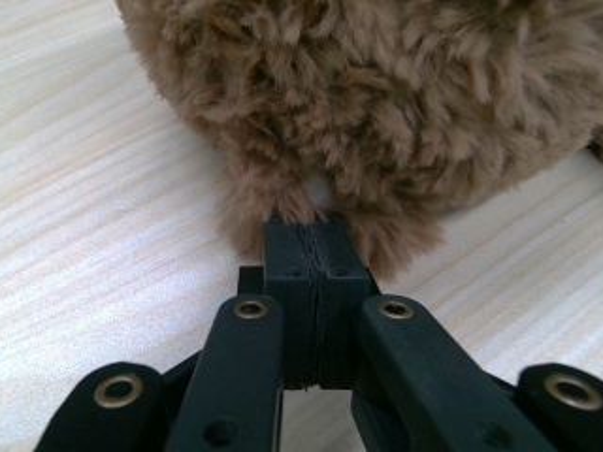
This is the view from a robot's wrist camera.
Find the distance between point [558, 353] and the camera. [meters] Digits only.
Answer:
0.109
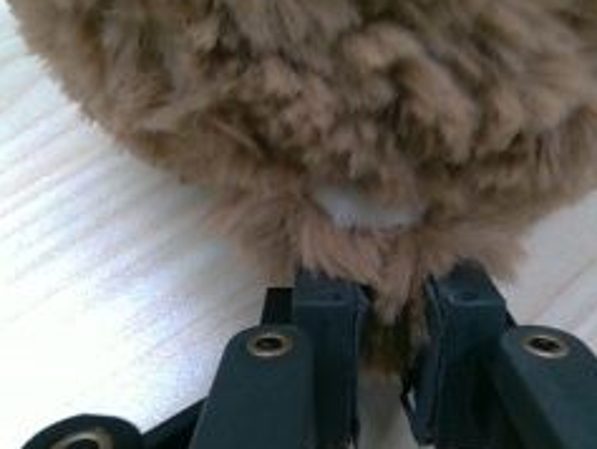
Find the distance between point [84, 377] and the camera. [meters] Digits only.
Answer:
0.108
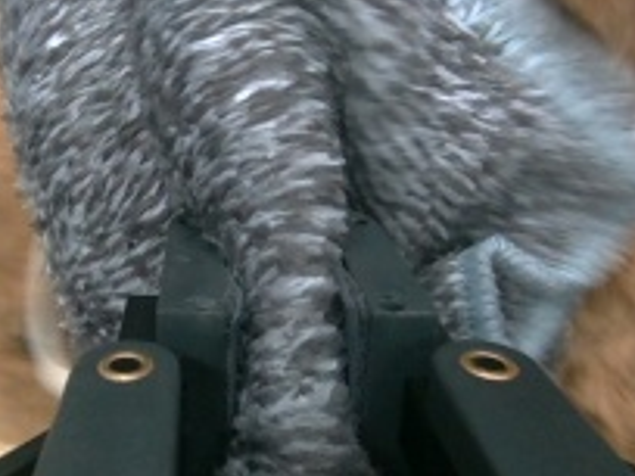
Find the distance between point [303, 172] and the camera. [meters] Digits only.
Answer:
0.087
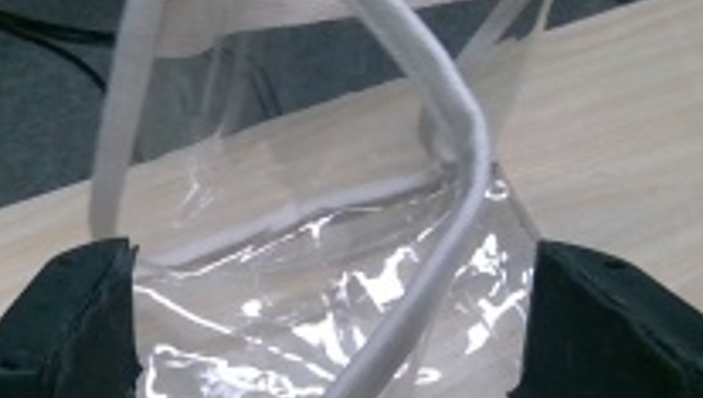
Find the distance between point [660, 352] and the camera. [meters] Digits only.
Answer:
0.078
